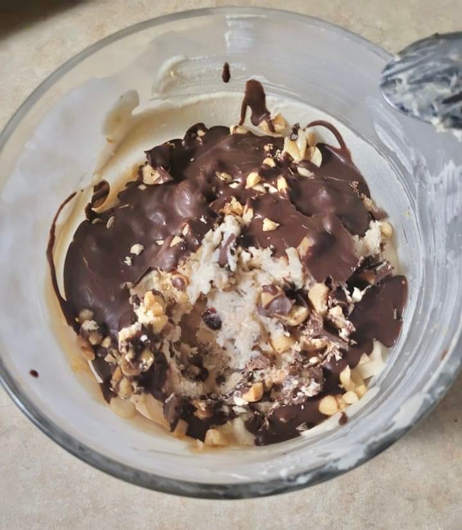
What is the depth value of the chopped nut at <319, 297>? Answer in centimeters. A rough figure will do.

From the viewpoint of this photo, the chopped nut at <319, 297> is 41 centimeters away.

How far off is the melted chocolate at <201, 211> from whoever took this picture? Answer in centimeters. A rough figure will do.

In this image, the depth of the melted chocolate at <201, 211> is roughly 43 centimeters.

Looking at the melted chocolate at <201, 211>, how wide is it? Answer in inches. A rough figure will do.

The width across the melted chocolate at <201, 211> works out to 7 inches.

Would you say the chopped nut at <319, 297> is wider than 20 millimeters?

No.

